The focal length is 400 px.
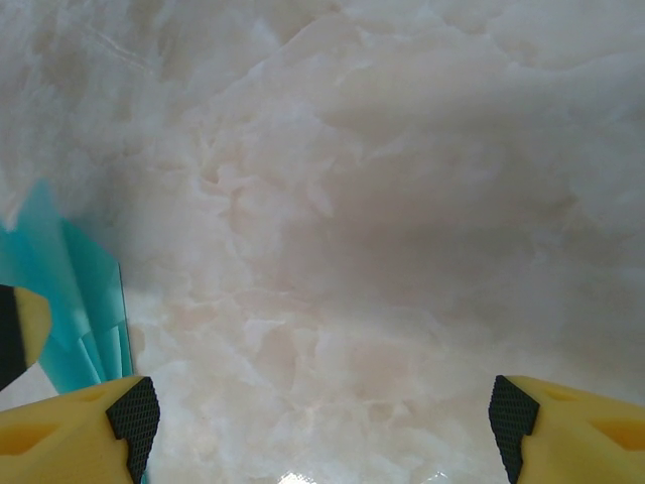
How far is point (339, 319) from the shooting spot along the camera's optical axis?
0.157 metres

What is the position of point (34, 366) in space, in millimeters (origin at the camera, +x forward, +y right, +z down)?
(263, -193, 81)

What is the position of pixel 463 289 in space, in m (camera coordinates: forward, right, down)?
(0.136, 0.048, 0.015)

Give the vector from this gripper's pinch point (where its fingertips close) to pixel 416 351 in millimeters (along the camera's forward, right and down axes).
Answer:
(47, 33, 2)

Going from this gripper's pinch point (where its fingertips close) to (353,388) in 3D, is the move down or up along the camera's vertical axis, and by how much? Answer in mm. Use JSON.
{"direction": "down", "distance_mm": 19}

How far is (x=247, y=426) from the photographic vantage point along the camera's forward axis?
17.2cm

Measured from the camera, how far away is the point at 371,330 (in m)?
0.150

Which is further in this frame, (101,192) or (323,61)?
(101,192)

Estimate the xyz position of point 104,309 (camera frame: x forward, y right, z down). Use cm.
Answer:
(23.3, -12.9, 3.7)

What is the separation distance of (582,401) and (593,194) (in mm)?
73

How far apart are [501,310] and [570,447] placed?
6.7 centimetres

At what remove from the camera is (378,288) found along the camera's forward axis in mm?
151

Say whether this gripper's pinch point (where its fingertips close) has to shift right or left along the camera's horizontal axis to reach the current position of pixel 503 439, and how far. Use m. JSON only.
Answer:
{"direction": "right", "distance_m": 0.040}

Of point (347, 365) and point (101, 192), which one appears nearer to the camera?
point (347, 365)

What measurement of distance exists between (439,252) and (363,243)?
3.0 cm

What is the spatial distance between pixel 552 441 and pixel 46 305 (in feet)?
0.690

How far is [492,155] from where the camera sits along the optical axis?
137 millimetres

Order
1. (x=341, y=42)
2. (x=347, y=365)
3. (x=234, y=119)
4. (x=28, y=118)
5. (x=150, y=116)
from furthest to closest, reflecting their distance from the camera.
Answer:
(x=28, y=118), (x=150, y=116), (x=234, y=119), (x=341, y=42), (x=347, y=365)

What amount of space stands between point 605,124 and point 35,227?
342mm

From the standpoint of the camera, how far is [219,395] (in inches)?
7.18

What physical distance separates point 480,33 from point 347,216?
0.083m

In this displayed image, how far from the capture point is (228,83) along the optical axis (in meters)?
0.206

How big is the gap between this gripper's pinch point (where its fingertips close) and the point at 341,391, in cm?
6.3

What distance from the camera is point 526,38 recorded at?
0.136 m

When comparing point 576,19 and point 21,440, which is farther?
point 576,19

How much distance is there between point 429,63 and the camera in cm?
15.2

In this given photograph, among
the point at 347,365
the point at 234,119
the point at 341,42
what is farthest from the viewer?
the point at 234,119
